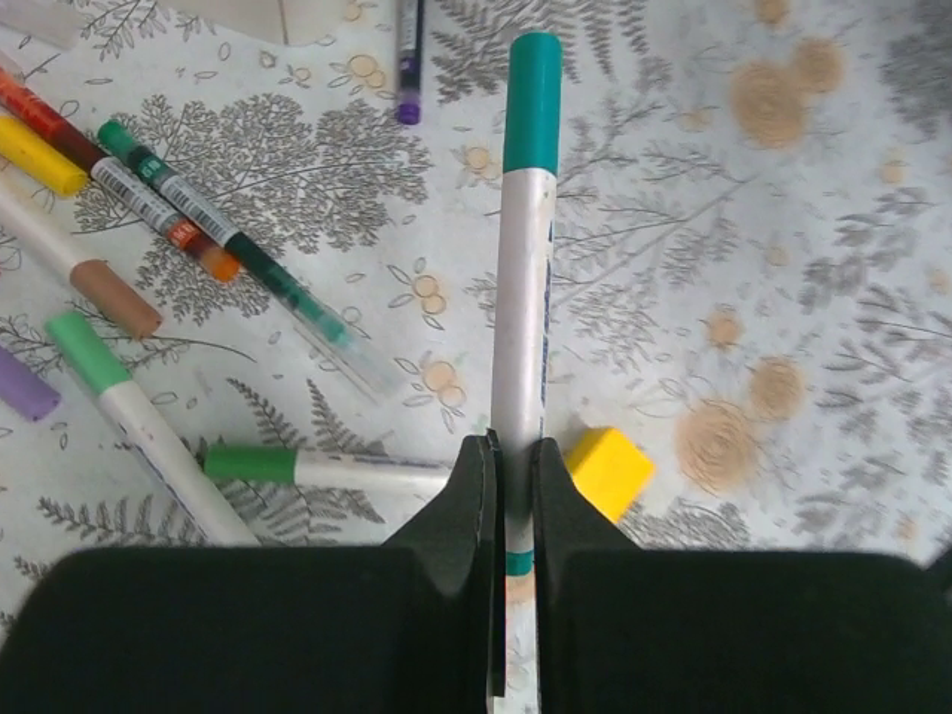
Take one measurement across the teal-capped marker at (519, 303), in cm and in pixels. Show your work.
Physical size: about 1.1 cm
Opposite edges: (497, 302), (547, 305)
Size in the image = sqrt((547 - 497)^2 + (305 - 302)^2) = 50 px
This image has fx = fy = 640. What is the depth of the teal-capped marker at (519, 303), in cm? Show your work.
Depth = focal length * physical size / size in the image = 640 * 1.1 / 50 = 14.1 cm
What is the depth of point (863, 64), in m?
0.338
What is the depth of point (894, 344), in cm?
32.2
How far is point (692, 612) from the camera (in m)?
0.032
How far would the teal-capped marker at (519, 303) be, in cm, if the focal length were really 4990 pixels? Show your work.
Depth = focal length * physical size / size in the image = 4990 * 1.1 / 50 = 109.8 cm
